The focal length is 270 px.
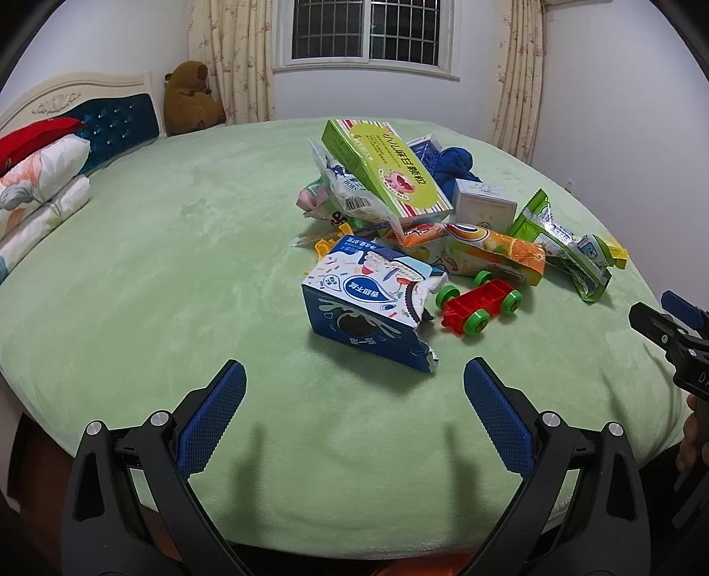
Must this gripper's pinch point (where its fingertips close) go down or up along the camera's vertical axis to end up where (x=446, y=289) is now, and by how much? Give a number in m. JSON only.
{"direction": "up", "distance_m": 0.035}

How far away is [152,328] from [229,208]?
8.65 inches

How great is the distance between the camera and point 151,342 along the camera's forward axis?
155 mm

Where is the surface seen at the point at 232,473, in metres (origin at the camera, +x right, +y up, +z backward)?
(-0.059, -0.087, -0.097)

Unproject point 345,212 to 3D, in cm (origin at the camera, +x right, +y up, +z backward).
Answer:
(-0.8, 5.6, -19.0)

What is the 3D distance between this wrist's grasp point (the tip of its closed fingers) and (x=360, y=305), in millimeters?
27

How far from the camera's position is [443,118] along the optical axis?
1.77 metres

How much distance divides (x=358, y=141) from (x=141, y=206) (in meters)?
0.45

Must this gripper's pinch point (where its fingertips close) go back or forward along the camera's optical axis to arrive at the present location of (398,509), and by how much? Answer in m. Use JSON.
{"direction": "back", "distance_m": 0.042}

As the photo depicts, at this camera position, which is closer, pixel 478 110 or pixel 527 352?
pixel 527 352

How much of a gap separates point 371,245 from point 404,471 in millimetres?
126

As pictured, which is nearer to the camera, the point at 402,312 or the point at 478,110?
the point at 402,312

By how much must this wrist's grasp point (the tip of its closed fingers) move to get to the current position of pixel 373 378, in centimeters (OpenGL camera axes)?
(0.9, -1.3, -1.1)

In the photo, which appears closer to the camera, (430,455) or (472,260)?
(430,455)

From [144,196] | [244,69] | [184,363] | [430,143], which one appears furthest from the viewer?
[244,69]

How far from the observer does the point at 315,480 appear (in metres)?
0.10

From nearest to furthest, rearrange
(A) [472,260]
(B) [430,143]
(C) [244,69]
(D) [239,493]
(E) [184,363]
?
1. (D) [239,493]
2. (E) [184,363]
3. (A) [472,260]
4. (B) [430,143]
5. (C) [244,69]

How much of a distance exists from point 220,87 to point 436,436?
7.917 ft

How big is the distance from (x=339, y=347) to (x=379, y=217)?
92 millimetres

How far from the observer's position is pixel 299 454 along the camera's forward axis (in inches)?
4.26

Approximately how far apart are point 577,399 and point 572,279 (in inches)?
5.58

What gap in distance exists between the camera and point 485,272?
18.1 cm

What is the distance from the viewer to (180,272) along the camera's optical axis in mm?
219

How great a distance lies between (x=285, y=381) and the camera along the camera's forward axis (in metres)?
0.14

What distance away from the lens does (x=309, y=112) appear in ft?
5.77

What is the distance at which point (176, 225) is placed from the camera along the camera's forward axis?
30.5 cm

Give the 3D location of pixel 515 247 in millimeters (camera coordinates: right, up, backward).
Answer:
(114, 30, -171)
